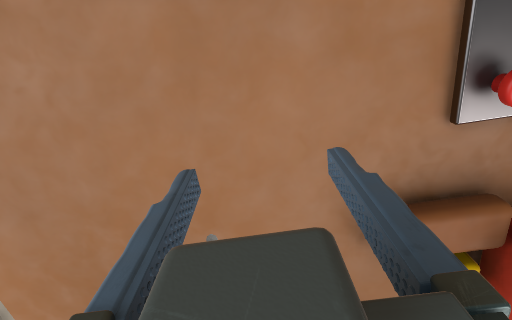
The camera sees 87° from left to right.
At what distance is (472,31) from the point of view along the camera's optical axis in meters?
0.226

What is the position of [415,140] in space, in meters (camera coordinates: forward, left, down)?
(0.277, -0.164, -0.020)

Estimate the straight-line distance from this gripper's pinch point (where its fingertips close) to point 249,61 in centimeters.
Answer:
12.4

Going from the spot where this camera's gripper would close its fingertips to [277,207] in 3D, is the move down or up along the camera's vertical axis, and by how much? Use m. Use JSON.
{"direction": "down", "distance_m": 0.048}

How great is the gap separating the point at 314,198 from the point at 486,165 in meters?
0.185

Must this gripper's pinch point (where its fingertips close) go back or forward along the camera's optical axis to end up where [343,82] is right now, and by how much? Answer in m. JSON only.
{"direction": "forward", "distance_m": 0.085}

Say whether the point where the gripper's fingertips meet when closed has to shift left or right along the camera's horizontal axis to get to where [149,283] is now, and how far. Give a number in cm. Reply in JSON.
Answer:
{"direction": "left", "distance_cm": 4.0}

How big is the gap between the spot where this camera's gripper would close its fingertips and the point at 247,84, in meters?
0.116

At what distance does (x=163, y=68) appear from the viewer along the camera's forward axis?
24.8cm

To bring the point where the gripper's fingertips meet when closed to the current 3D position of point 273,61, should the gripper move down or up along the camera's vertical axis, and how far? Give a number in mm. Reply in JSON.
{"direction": "up", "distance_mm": 96}

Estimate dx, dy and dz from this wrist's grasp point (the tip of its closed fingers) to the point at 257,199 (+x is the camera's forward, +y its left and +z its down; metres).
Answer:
(0.136, 0.002, 0.038)

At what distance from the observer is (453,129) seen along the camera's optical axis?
27.3 cm

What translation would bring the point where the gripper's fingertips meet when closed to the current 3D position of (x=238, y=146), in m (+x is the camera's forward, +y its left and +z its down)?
(0.110, 0.022, -0.021)

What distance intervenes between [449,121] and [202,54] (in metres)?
0.249

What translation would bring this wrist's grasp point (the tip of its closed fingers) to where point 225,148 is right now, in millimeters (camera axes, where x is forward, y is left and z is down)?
(111, 35, -19)

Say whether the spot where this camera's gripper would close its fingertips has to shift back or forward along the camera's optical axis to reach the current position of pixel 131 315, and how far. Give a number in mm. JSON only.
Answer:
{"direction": "back", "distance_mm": 90}

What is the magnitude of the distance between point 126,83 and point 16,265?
0.287 metres

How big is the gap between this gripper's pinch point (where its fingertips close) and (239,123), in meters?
0.111

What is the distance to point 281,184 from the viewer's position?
0.297 meters

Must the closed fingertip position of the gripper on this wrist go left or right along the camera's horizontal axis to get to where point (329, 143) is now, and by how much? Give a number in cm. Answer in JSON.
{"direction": "right", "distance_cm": 7.2}
